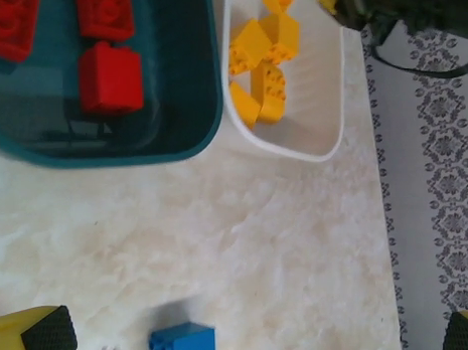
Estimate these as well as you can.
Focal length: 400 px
Looking at the front of a transparency of this image, is the orange lego at column 268, row 79 on the left or right of the blue lego at column 183, row 349? Return JSON.
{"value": "right"}

Would moving the blue lego at column 183, row 349 leftward in the camera view bring it horizontally closer to the orange lego at column 268, row 79? Return JSON.
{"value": "no"}

If pixel rows were numbered from the bottom of the photo upward, which of the orange lego at column 268, row 79 or the blue lego at column 183, row 349 would sit on a higher-numbered row? Return JSON.
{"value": "the orange lego"}

